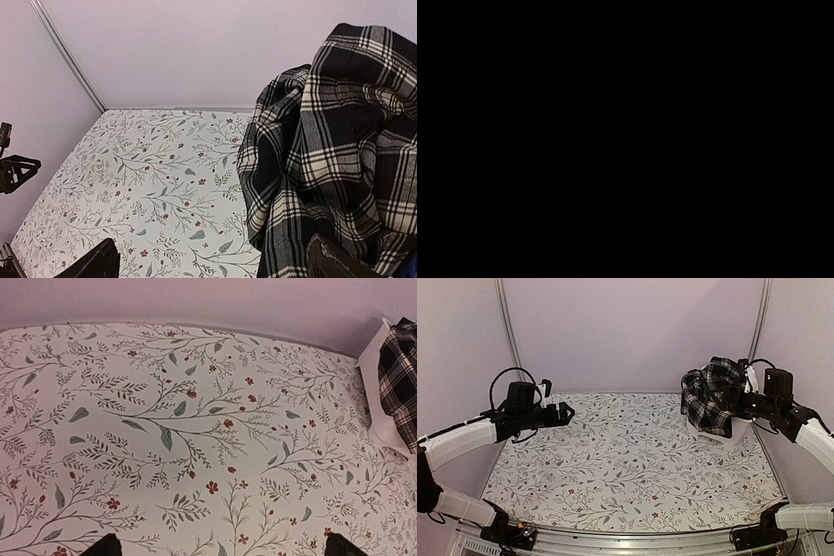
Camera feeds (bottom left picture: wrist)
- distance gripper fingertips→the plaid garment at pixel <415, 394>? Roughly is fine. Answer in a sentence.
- The plaid garment at pixel <415, 394> is 45 centimetres away.
